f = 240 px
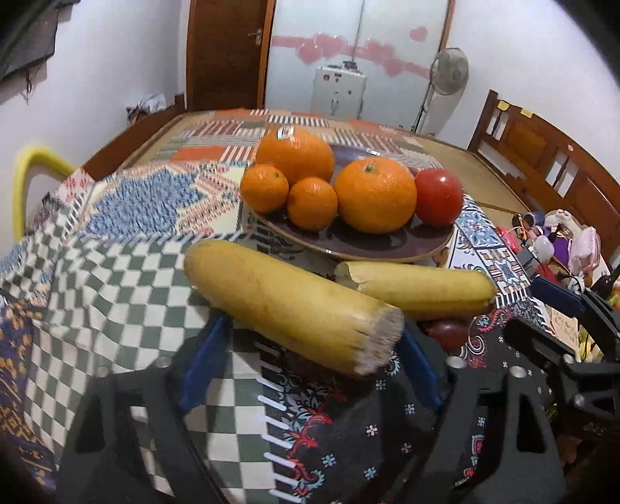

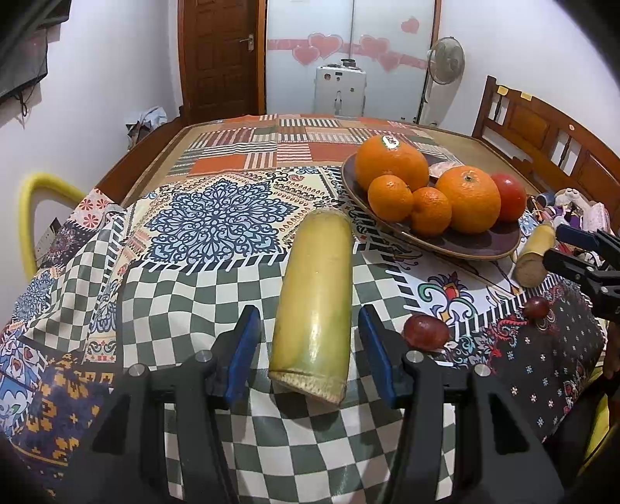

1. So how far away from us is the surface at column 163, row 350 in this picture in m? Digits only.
0.107
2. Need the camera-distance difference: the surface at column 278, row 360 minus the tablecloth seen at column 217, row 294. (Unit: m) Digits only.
-0.054
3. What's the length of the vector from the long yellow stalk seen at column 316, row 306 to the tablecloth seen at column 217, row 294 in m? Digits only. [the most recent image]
0.075
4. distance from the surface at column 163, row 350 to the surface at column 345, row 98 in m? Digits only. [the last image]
1.791
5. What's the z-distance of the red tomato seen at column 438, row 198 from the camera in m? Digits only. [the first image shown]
0.164
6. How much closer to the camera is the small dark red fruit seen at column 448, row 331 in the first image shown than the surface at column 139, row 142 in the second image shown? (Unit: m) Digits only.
0.488
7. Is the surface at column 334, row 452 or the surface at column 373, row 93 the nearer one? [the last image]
surface at column 334, row 452
